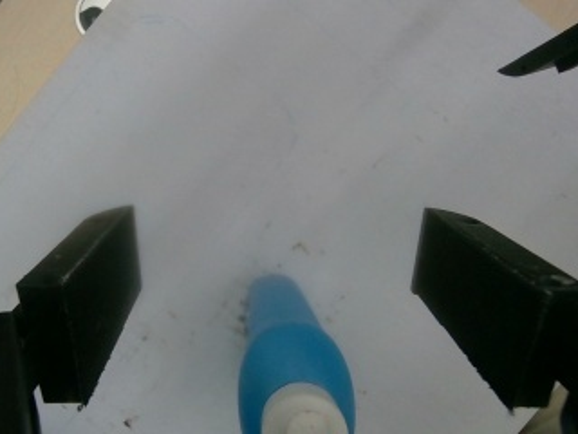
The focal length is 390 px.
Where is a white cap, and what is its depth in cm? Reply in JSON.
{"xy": [300, 411], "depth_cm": 14.1}
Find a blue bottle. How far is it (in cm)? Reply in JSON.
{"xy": [295, 384], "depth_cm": 15.9}
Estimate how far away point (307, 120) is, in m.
0.334
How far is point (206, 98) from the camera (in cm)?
33.6
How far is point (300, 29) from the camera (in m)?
0.334
